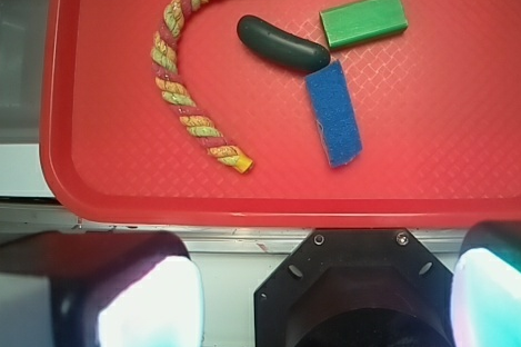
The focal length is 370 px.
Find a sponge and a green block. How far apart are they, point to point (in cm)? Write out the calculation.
Sponge: at (334, 112), depth ≈ 25.9 cm
Green block: at (362, 19), depth ≈ 26.8 cm
Gap across the image ≈ 7.2 cm
Depth gap = 26.8 − 25.9 = 0.9 cm
Straight-line distance = √(gap across the image² + depth gap²) = √(7.2² + 0.9²) = 7.3 cm
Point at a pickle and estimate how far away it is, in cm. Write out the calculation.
Position in the image: (280, 42)
Edges: (237, 28), (325, 66)
Apparent size = √((325 − 237)² + (66 − 28)²) = 96 px
Physical size ≈ 7.0 cm
Distance from the camera = focal length × physical size ÷ apparent size = 370 × 7.0 ÷ 96 = 27.0 cm
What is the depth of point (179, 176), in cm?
28.1
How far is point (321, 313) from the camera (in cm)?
20.2
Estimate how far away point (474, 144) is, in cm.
27.5
